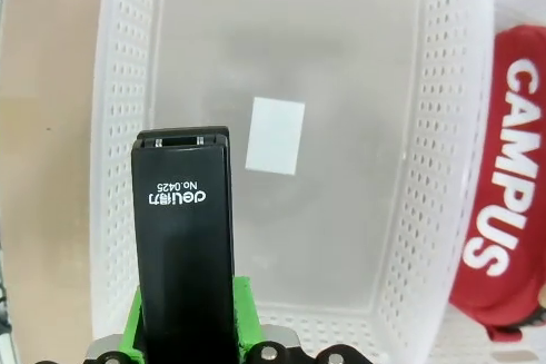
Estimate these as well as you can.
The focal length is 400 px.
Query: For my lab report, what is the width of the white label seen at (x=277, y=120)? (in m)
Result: roughly 0.04 m
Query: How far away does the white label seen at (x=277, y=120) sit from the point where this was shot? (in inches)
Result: Somewhere near 11 in.
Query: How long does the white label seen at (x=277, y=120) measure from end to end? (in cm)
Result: Probably 5 cm.
